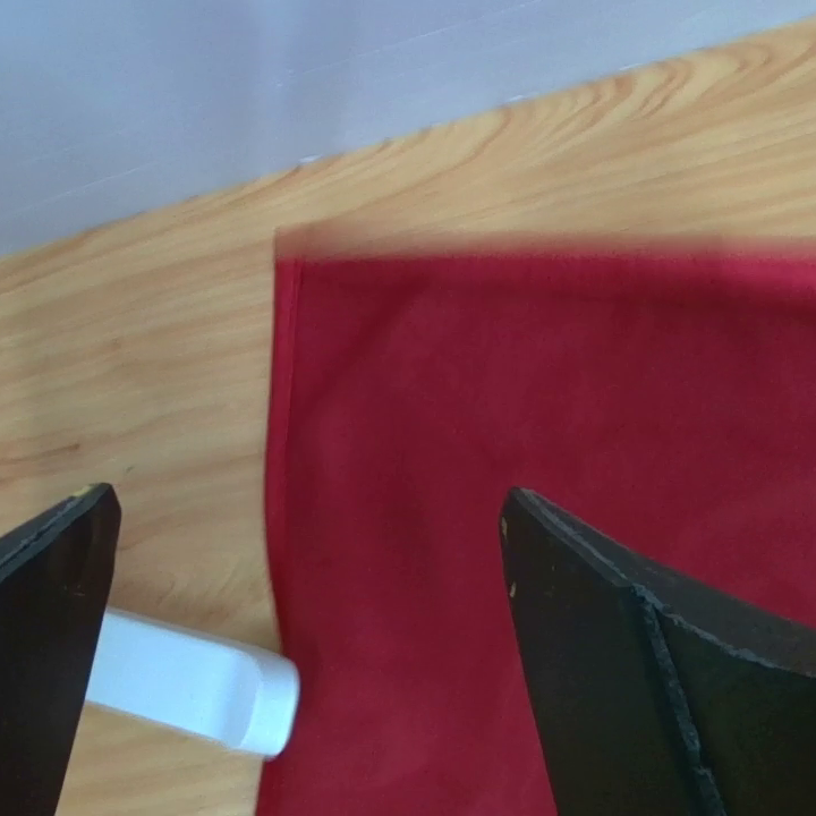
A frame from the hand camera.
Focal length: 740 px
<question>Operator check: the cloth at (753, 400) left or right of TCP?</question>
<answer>Right</answer>
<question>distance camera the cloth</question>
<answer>24.5 cm</answer>
